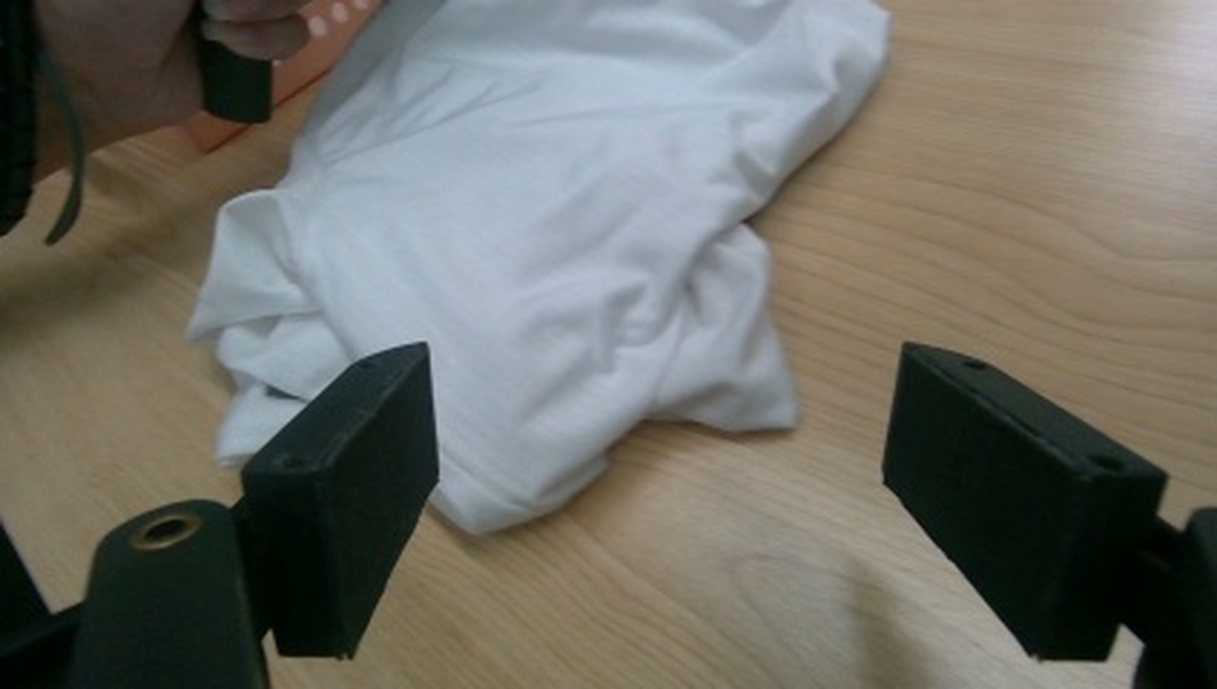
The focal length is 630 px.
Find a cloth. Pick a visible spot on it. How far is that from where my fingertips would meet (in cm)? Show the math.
Where the fingertips would meet: pixel (656, 392), depth: about 11.2 cm
Cloth: pixel (546, 150), depth: about 18.3 cm
Forward = object depth - fingertip depth = 18.3 - 11.2 = 7.1 cm
Right of the fingertips: about -2.6 cm
Down from the fingertips: about -6.6 cm
Distance = sqrt(forward^2 + right^2 + down^2) = sqrt(7.1^2 + (-2.6)^2 + (-6.6)^2) = 10.0 cm
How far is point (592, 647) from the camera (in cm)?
12.8
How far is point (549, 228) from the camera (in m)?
0.17
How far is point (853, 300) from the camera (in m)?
0.17
